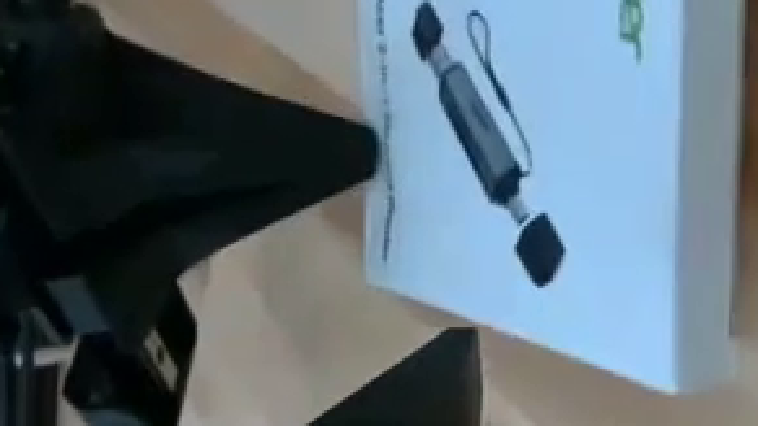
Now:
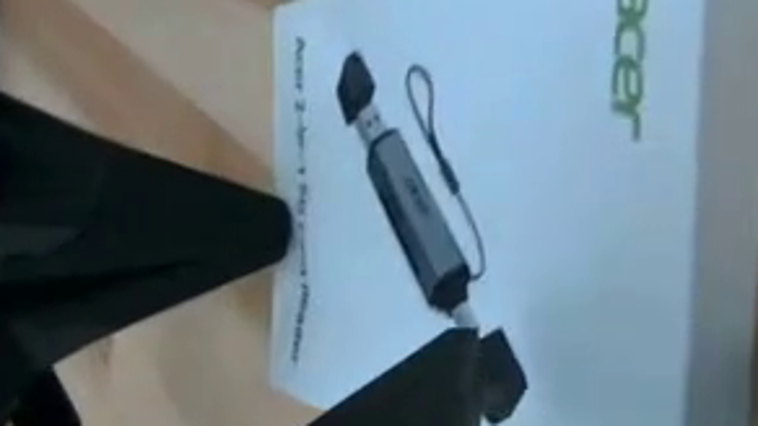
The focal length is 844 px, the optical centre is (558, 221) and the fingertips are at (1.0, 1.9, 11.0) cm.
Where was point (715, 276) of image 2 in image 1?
[697, 161]
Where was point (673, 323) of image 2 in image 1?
[669, 198]
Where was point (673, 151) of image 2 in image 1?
[666, 69]
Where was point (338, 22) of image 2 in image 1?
out of view
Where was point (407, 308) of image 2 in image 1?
[474, 204]
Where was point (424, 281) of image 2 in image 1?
[486, 181]
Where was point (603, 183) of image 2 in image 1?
[616, 95]
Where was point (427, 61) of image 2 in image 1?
[483, 7]
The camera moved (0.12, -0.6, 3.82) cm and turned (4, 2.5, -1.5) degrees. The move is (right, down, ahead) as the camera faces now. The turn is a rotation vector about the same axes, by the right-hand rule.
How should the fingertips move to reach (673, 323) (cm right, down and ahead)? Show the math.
Same point in image 1: (669, 198)
Lens distortion: small
Corrected for the turn = (669, 198) rotated by (-4, -2.5, 1.5) degrees = (632, 259)
Shift in y = 259 - 323 = -64 px
Pixels from centre = 259 - 221 = 38 px
Depth = (focal length × move down - pixels from centre × move ahead) / shift = (844 × (-0.6) - 38 × 3.82) / (-64) = (-506.4 - 145.16) / (-64) = -651.56 / (-64) = 10.2 cm
Right of the camera = (x - centre x) × depth / focal length = (673 - 558) × 10.2 / 844 = 1.4 cm
Down from the camera = (y - centre y) × depth / focal length = (323 - 221) × 10.2 / 844 = 1.2 cm
Offset = (right, down, depth) - fingertips = (1.4, 1.2, 10.2) - (1.0, 1.9, 11.0) = (0.4, -0.7, -0.8) cm
Between the fingers? yes
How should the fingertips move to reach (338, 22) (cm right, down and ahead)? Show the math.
Same point in image 1: out of view, so can't triangulate
Depth by eye ≈ 16.8 cm
Right of the camera = (x - centre x) × depth / focal length = (338 - 558) × 16.8 / 844 = -4.4 cm
Down from the camera = (y - centre y) × depth / focal length = (22 - 221) × 16.8 / 844 = -4.0 cm
Offset = (right, down, depth) - fingertips = (-4.4, -4.0, 16.8) - (1.0, 1.9, 11.0) = (-5.4, -5.9, 5.8) cm
Between the fingers? no
